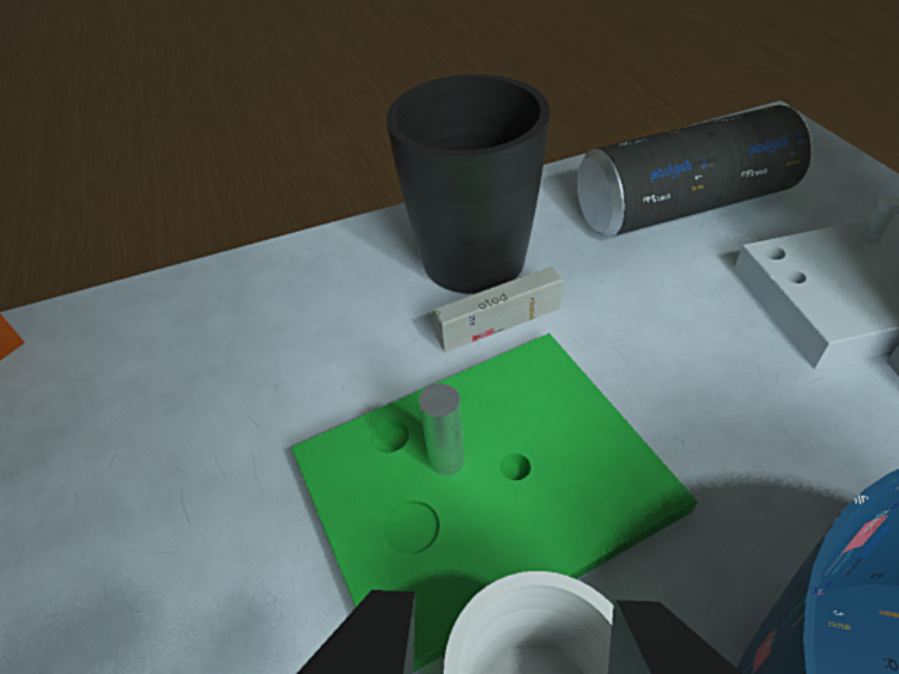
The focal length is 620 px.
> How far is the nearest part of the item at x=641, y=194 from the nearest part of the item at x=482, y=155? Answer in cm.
4
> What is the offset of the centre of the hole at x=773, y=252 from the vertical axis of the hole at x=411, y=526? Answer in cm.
24
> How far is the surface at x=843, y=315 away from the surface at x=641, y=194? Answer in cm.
12
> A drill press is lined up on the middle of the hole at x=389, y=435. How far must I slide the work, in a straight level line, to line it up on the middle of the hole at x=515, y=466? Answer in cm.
6
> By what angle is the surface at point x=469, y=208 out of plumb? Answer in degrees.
5
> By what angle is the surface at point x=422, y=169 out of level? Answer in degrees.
87
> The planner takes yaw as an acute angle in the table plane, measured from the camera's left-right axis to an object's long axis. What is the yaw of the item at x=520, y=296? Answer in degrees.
24
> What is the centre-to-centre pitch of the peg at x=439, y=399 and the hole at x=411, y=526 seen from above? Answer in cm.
3
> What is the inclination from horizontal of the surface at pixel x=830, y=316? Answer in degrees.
0
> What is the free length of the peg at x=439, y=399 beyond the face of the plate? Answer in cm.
4
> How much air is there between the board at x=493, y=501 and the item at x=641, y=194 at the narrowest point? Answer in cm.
9
